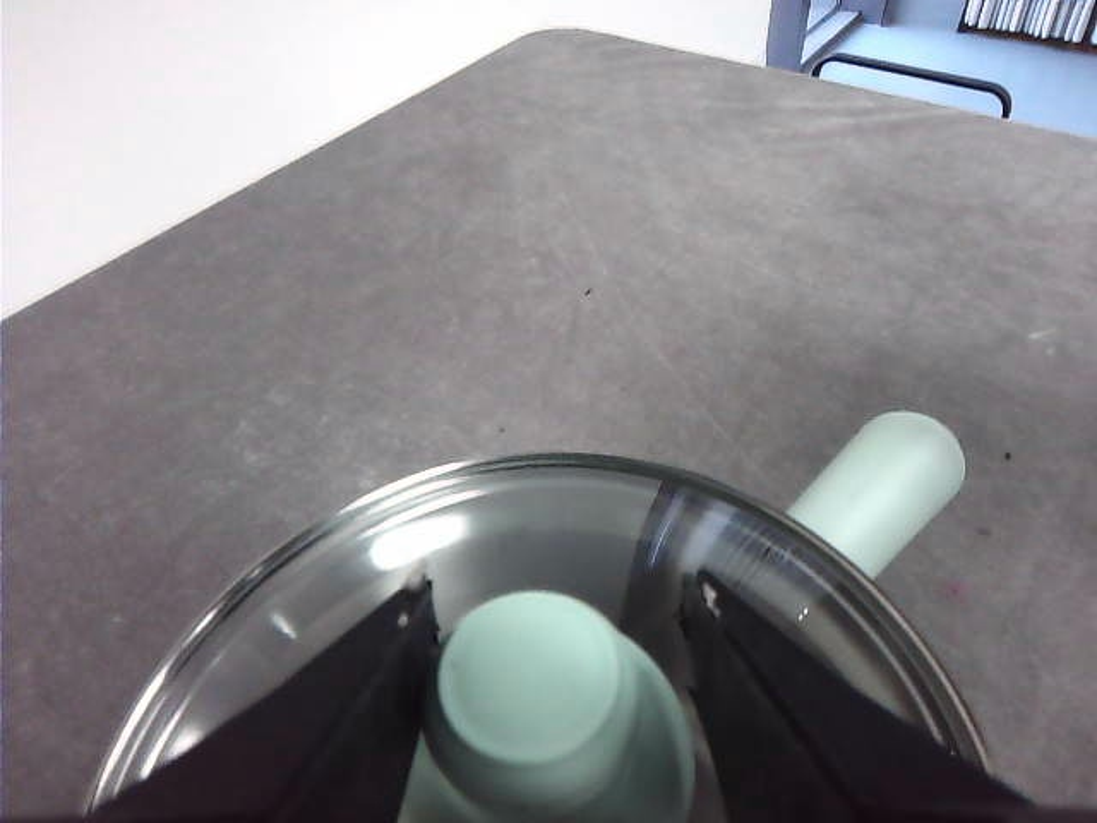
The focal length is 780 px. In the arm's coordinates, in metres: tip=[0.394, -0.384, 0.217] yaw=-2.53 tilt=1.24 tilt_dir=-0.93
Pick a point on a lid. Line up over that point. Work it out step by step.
Lid: at (607, 532)
Where the gripper would land: (567, 599)
Offset right in the image: about 0.006 m
Offset up in the image: about 0.049 m
Image right, in the arm's axes = (cos(yaw), sin(yaw)) = (cos(-2.53), sin(-2.53)) = (-0.819, -0.574)
Image up, in the arm's axes = (-sin(yaw), cos(yaw)) = (0.574, -0.819)
Move = offset right * image right + offset up * image up = 0.006 * (-0.819, -0.574) + 0.049 * (0.574, -0.819) = (0.023, -0.044) m
New position = tip + move = (0.394, -0.384) + (0.023, -0.044) = (0.417, -0.428) m
Length of the move = sqrt(0.023^2 + (-0.044)^2) = 0.050 m
Already lined up (within 0.02 m)? 0.050 >= 0.02, so no
